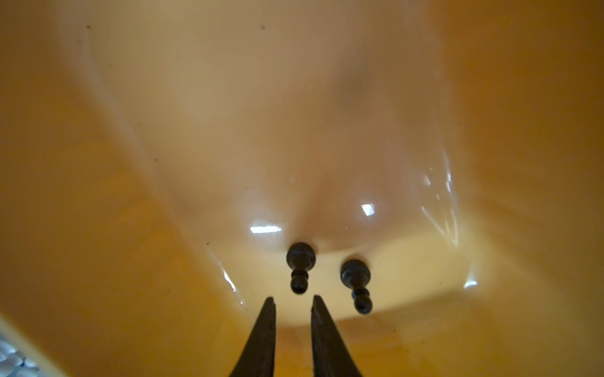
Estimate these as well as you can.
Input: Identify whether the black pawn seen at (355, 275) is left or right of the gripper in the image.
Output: Right
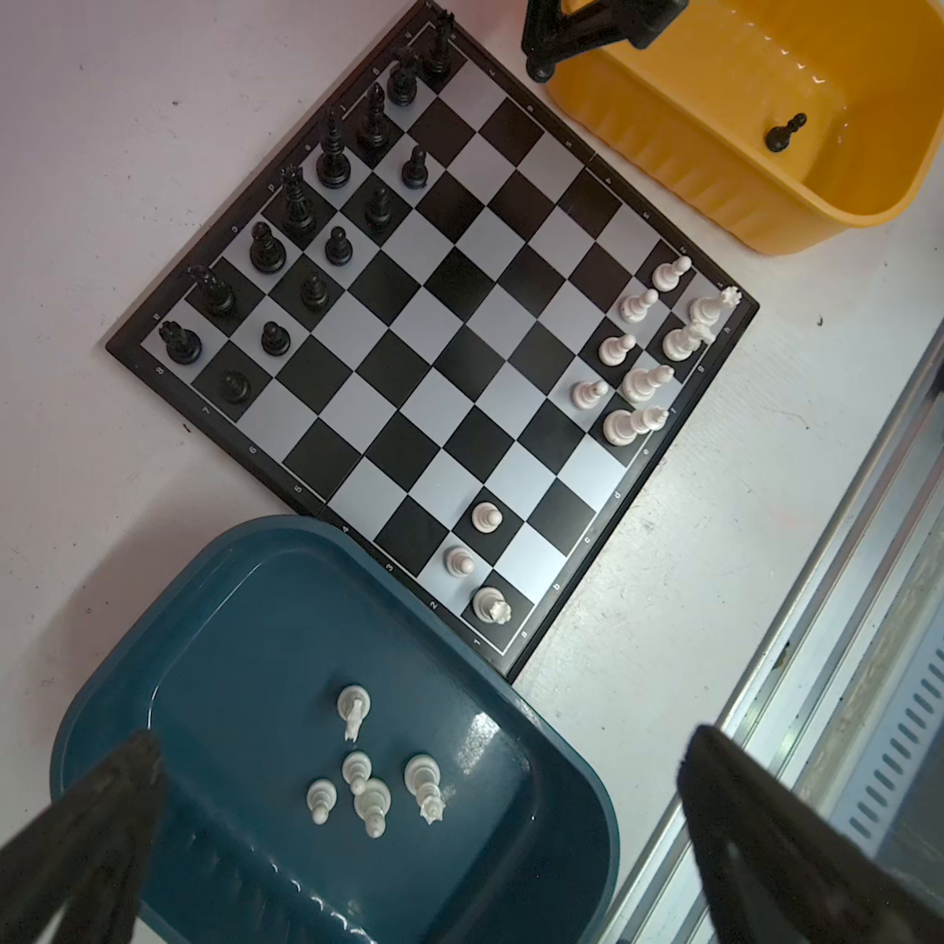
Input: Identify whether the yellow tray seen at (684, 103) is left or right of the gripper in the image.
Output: Right
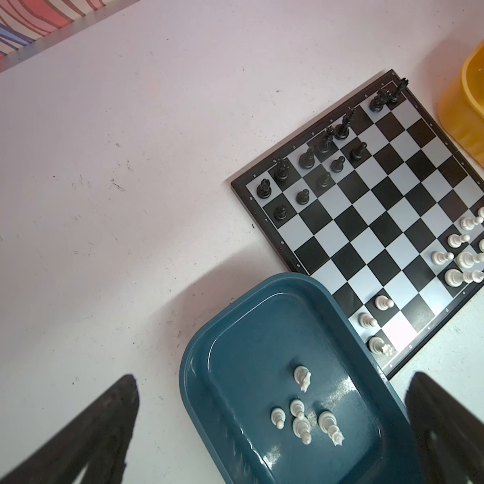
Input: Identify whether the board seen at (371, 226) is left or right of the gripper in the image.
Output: Right
